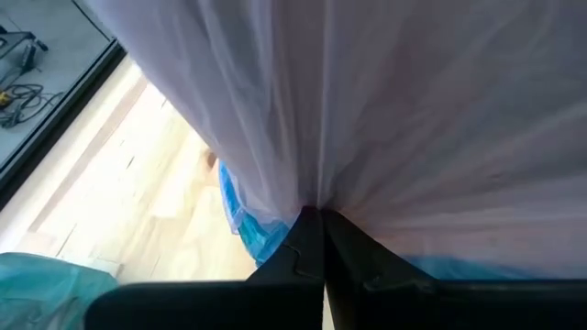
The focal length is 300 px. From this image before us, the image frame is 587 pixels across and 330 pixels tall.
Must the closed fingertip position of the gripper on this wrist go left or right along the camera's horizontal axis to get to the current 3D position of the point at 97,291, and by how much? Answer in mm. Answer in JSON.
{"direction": "left", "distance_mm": 154}

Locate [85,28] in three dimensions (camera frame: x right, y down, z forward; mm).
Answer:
(-1748, -1158, 2443)

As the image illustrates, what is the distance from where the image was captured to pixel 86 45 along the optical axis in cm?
227.0

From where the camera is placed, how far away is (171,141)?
0.330 m

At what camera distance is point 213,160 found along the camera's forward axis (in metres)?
0.303

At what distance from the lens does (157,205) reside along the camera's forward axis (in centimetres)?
28.4

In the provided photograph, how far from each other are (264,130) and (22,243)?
33.3cm

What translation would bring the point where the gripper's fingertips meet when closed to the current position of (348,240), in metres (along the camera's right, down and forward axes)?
(0.003, -0.001, -0.034)

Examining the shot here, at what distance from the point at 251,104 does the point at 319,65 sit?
2.4cm

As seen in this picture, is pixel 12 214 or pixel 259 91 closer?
pixel 259 91

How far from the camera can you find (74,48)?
227.0cm

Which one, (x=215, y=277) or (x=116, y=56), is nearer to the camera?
(x=215, y=277)

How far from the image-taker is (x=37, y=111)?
185.6 centimetres

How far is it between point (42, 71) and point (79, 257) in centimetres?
263.3

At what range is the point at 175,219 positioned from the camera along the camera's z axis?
271mm

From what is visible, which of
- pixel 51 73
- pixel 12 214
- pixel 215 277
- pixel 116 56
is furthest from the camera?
pixel 51 73

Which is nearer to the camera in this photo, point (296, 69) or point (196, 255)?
point (296, 69)

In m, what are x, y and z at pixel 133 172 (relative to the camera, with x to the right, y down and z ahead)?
(-0.173, 0.005, 0.314)

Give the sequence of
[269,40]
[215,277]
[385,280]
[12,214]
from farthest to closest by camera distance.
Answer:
[12,214] → [215,277] → [269,40] → [385,280]

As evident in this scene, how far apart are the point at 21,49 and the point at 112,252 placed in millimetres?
2905

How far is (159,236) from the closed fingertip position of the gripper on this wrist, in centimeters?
20.7

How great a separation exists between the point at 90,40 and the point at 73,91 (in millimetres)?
2479

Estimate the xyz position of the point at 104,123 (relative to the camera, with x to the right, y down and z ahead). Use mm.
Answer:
(-243, -57, 373)

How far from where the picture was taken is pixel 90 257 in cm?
26.5

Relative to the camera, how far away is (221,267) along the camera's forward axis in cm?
23.7

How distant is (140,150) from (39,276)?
0.163m

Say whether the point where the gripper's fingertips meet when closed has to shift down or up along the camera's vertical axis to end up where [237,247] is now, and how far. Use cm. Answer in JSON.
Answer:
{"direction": "down", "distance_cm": 4.6}
